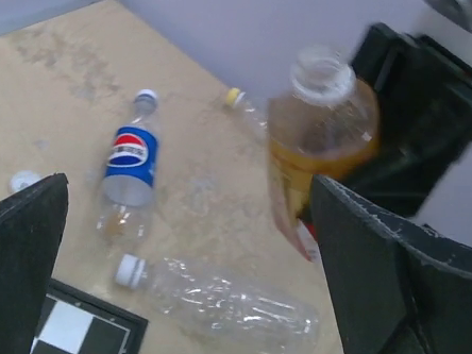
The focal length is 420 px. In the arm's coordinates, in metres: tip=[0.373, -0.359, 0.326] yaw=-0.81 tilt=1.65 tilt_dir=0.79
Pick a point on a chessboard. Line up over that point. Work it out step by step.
Chessboard: at (83, 333)
Where the gripper would land: below the picture
Error right in the picture ≈ 0.010 m
Error up in the picture ≈ 0.047 m
Picture right, in the arm's axes = (cos(yaw), sin(yaw)) = (cos(-0.81), sin(-0.81)) = (0.689, -0.724)
Picture up, in the arm's axes = (-sin(yaw), cos(yaw)) = (0.724, 0.689)
Move = error right × picture right + error up × picture up = 0.010 × (0.689, -0.724) + 0.047 × (0.724, 0.689) = (0.041, 0.025) m
New position = tip + move = (0.373, -0.359) + (0.041, 0.025) = (0.414, -0.334) m
Distance to move = √(0.041² + 0.025²) = 0.048 m
Already lined up (within 0.02 m)? 0.048 ≥ 0.02, so no
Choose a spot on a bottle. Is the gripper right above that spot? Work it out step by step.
Bottle: at (222, 305)
Where the gripper would land: below the picture
Error right in the picture ≈ 0.158 m
Error up in the picture ≈ 0.102 m
Picture right, in the arm's axes = (cos(yaw), sin(yaw)) = (cos(-0.81), sin(-0.81)) = (0.689, -0.724)
Picture up, in the arm's axes = (-sin(yaw), cos(yaw)) = (0.724, 0.689)
Move = error right × picture right + error up × picture up = 0.158 × (0.689, -0.724) + 0.102 × (0.724, 0.689) = (0.183, -0.044) m
New position = tip + move = (0.373, -0.359) + (0.183, -0.044) = (0.556, -0.403) m
Distance to move = √(0.183² + (-0.044)²) = 0.188 m
Lined up (within 0.02 m)? 0.188 ≥ 0.02, so no
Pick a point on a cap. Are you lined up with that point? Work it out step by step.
Cap: at (129, 274)
Where the gripper would land: below the picture
Error right in the picture ≈ 0.043 m
Error up in the picture ≈ 0.104 m
Picture right, in the arm's axes = (cos(yaw), sin(yaw)) = (cos(-0.81), sin(-0.81)) = (0.689, -0.724)
Picture up, in the arm's axes = (-sin(yaw), cos(yaw)) = (0.724, 0.689)
Move = error right × picture right + error up × picture up = 0.043 × (0.689, -0.724) + 0.104 × (0.724, 0.689) = (0.105, 0.041) m
New position = tip + move = (0.373, -0.359) + (0.105, 0.041) = (0.478, -0.318) m
Distance to move = √(0.105² + 0.041²) = 0.113 m
Lined up (within 0.02 m)? 0.113 ≥ 0.02, so no
